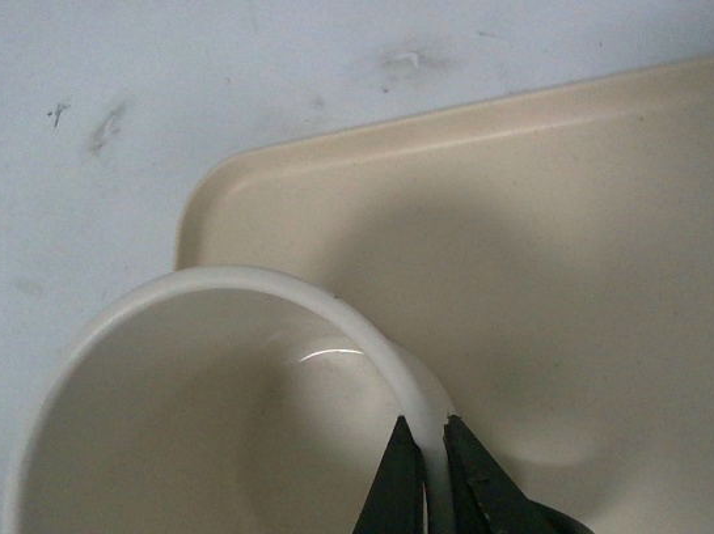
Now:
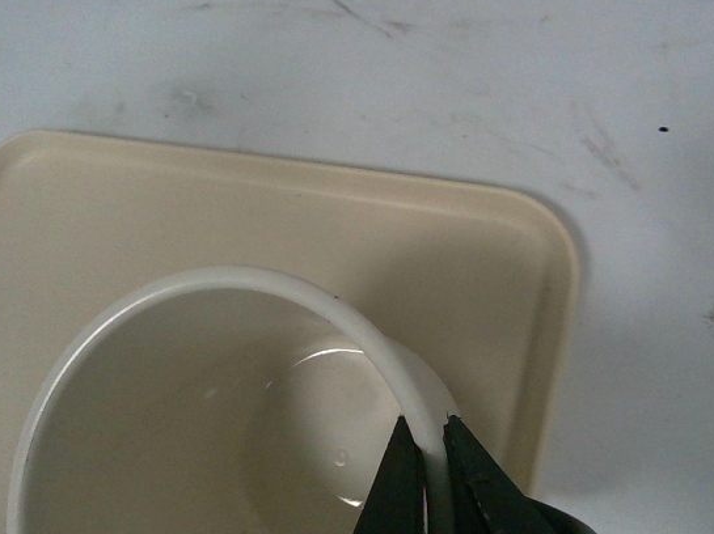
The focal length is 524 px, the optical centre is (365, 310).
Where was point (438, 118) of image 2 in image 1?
out of view
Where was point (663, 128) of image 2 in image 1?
out of view
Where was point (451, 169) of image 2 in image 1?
out of view
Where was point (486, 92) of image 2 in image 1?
out of view
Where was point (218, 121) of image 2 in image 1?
[461, 71]
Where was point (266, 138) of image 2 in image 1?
[543, 67]
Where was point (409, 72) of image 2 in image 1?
out of view
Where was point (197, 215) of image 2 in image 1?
[492, 185]
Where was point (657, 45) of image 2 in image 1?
out of view
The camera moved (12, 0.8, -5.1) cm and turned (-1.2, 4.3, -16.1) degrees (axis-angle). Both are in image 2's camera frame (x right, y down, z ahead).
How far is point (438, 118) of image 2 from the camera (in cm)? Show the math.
In image 1: out of view, so can't triangulate
Depth by eye ≈ 22.3 cm
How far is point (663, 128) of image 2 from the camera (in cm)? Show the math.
In image 1: out of view, so can't triangulate
Depth by eye ≈ 19.6 cm
